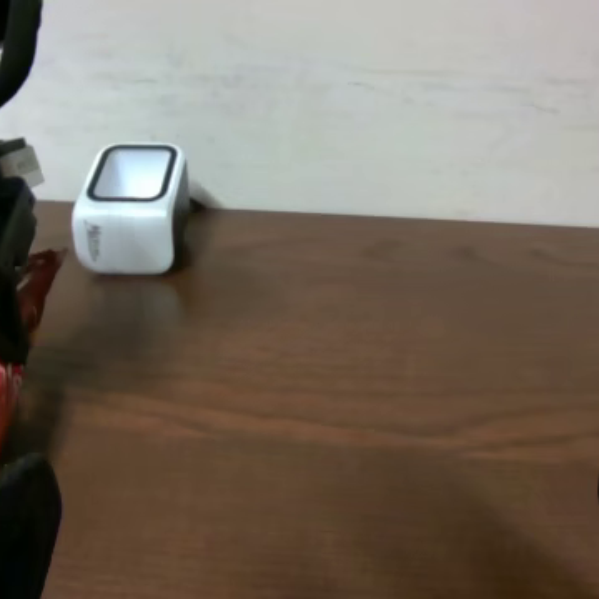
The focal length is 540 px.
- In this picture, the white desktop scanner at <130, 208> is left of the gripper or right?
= left
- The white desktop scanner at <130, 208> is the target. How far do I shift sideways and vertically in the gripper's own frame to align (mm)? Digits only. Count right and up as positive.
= -162, -52
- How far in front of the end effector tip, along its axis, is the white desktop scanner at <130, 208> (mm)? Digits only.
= 379
